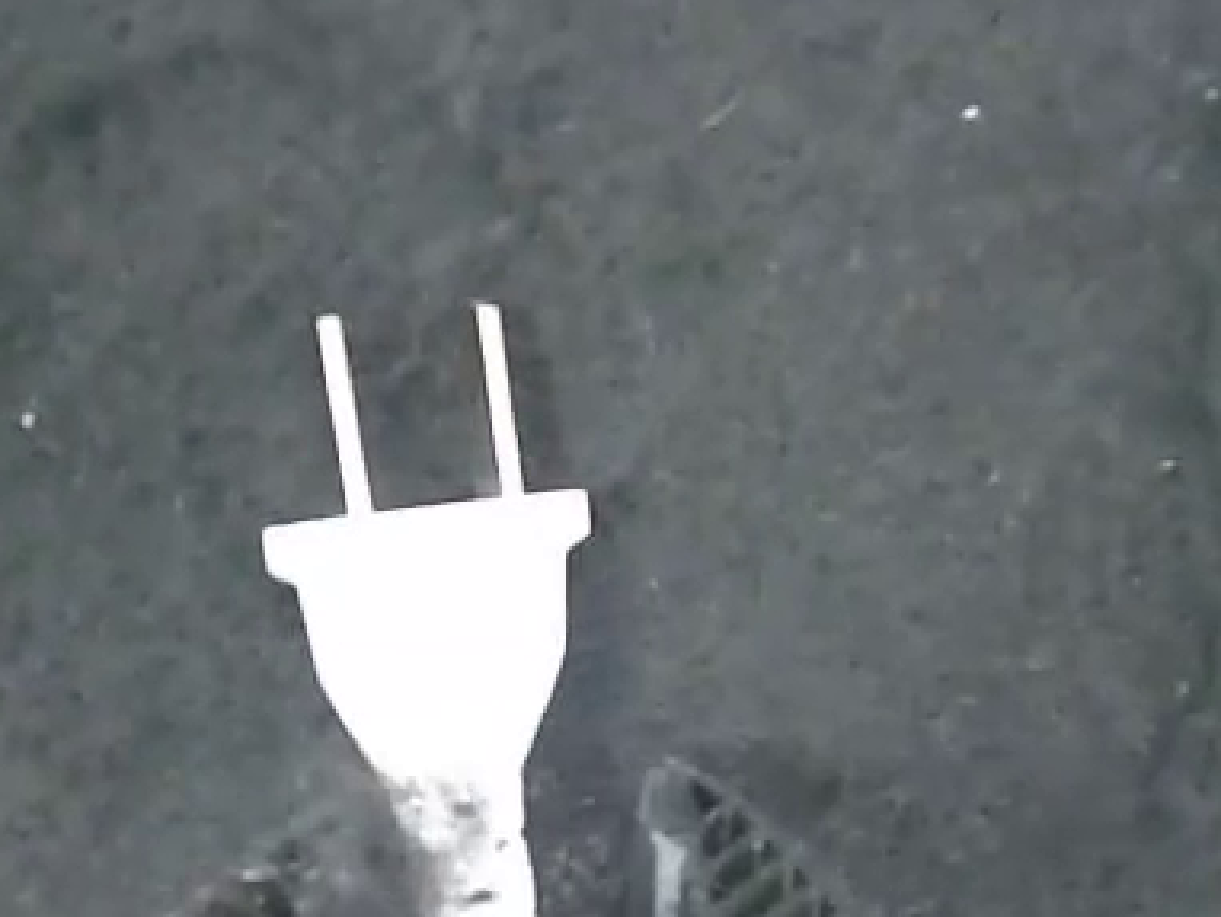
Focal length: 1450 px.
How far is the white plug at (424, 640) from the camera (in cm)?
11.3
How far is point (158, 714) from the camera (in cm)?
12.1
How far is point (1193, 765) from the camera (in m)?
0.131
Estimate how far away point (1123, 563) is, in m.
0.125
